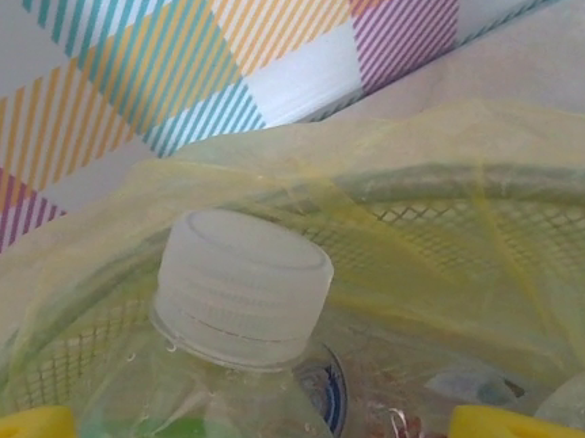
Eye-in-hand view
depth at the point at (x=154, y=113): 15 in
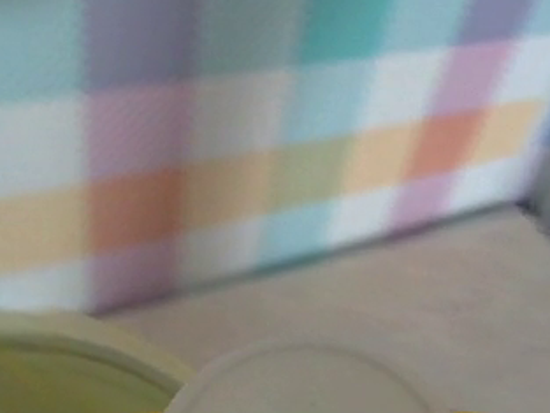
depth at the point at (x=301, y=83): 24 in
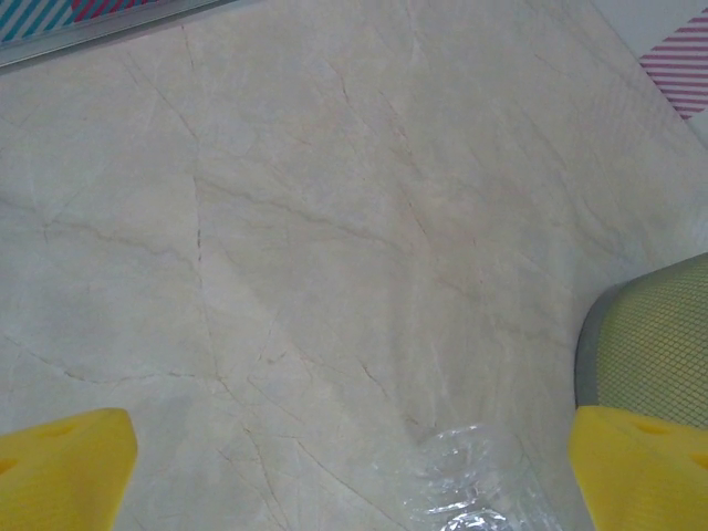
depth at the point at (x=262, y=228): 10 in
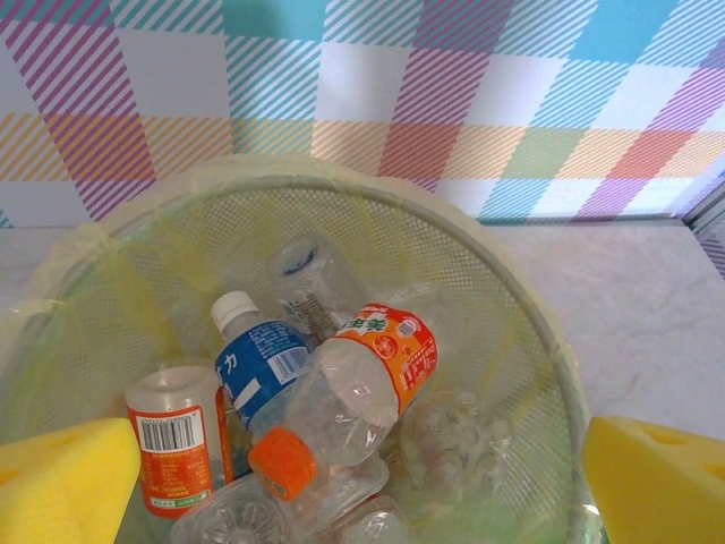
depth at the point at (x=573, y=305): 24 in
